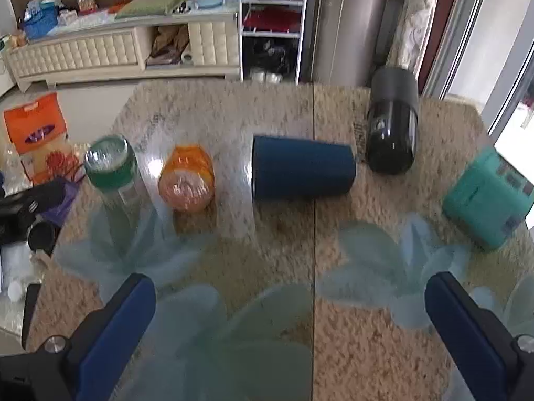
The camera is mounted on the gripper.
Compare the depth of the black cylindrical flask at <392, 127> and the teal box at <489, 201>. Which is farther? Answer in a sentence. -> In this photo, of the black cylindrical flask at <392, 127> and the teal box at <489, 201>, the more distant one is the black cylindrical flask.
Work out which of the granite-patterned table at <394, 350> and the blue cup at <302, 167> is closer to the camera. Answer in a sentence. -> Depth-wise, of the granite-patterned table at <394, 350> and the blue cup at <302, 167>, the nearer is the granite-patterned table.
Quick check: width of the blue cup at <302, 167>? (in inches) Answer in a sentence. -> In reality, the blue cup at <302, 167> is 2.7 inches wide.
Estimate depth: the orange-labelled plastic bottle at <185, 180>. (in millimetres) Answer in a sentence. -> From where the picture was taken, the orange-labelled plastic bottle at <185, 180> is about 337 millimetres away.
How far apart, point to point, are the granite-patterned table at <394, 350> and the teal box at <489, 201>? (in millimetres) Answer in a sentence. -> The direct distance between the granite-patterned table at <394, 350> and the teal box at <489, 201> works out to 189 millimetres.
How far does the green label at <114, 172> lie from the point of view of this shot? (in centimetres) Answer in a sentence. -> Seen from the camera, the green label at <114, 172> lies at a depth of 31.5 centimetres.
